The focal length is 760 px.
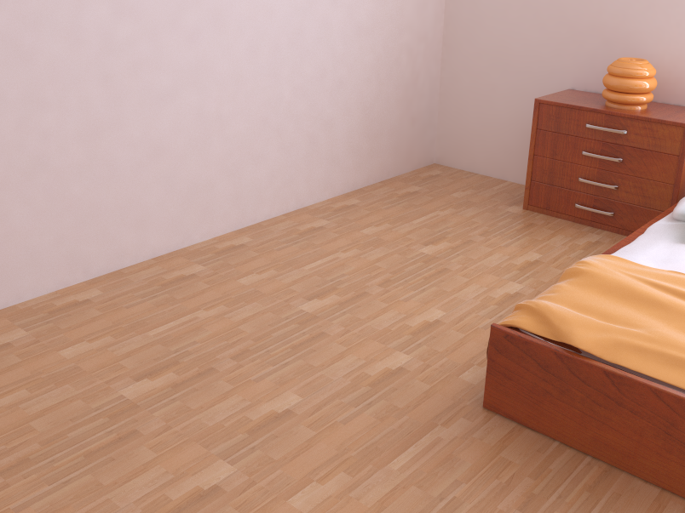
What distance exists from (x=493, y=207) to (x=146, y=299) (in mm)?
2031

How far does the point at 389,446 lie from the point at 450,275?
4.13 feet

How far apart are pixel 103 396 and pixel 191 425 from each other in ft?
1.12

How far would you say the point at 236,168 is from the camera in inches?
145

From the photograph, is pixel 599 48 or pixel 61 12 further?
pixel 599 48

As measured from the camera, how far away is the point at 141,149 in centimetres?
325

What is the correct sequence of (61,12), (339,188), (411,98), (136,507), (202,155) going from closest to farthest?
1. (136,507)
2. (61,12)
3. (202,155)
4. (339,188)
5. (411,98)

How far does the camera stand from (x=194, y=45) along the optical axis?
330 cm

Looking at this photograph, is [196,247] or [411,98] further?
[411,98]

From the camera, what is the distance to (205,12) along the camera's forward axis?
3.30 m

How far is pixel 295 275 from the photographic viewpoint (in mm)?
3311

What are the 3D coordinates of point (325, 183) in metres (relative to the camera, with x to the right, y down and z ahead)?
(-0.09, -0.41, 4.22)

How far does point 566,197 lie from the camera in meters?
3.98

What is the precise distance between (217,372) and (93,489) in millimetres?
629

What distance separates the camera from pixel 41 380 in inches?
99.1

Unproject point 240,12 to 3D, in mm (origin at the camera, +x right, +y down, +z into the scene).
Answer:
(-465, -1118, 3438)

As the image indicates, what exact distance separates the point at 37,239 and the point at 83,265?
0.25m

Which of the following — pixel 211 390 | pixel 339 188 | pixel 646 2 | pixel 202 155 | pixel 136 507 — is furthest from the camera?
pixel 339 188

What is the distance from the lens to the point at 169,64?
3.23 metres

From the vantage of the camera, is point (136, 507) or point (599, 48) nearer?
point (136, 507)

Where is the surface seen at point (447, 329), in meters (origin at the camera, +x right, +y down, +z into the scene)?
(0.40, 0.28, 2.87)

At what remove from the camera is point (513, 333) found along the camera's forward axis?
7.35 feet

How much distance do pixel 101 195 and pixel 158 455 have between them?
1375 millimetres
